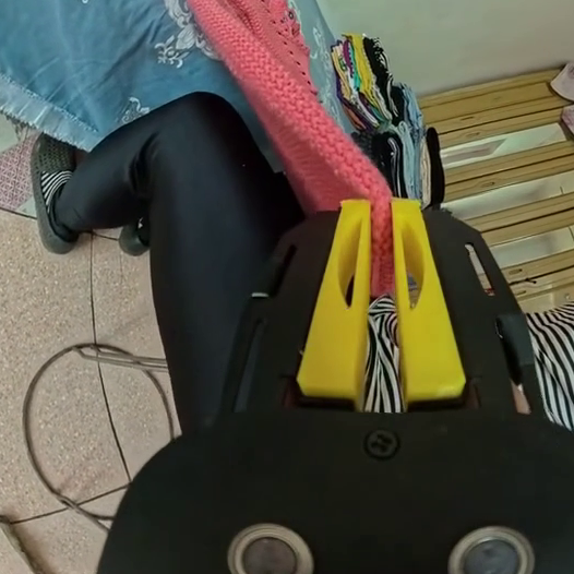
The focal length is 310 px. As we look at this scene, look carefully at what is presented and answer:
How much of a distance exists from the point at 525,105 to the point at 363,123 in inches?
55.09

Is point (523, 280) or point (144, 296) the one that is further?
point (523, 280)

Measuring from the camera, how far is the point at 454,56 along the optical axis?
1.432 meters

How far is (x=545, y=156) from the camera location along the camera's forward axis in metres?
1.469

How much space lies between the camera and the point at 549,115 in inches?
54.58

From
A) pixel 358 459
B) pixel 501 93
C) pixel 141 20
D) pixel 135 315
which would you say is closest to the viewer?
pixel 358 459

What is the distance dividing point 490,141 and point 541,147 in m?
0.402

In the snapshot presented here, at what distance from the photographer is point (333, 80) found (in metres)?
1.173

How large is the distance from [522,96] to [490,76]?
12.19 inches

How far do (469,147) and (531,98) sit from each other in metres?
0.679

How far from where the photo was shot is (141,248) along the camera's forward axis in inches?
37.12

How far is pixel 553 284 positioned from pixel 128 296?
2.285m

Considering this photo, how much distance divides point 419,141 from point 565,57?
5.783 ft

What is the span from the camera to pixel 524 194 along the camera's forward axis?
158.3cm

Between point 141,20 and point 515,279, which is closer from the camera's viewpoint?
point 141,20

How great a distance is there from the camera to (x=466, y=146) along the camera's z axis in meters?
1.742

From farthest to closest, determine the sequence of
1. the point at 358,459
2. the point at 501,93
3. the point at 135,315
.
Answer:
the point at 501,93 → the point at 135,315 → the point at 358,459

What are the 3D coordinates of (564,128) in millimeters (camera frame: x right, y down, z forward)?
(1955, -1074, 1352)

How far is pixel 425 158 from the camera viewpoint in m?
1.232

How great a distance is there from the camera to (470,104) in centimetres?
169.0

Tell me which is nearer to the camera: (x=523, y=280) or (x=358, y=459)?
(x=358, y=459)

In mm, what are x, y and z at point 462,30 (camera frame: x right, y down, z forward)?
(983, -1555, 1196)

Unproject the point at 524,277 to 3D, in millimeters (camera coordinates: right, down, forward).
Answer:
(1520, 14, 1604)
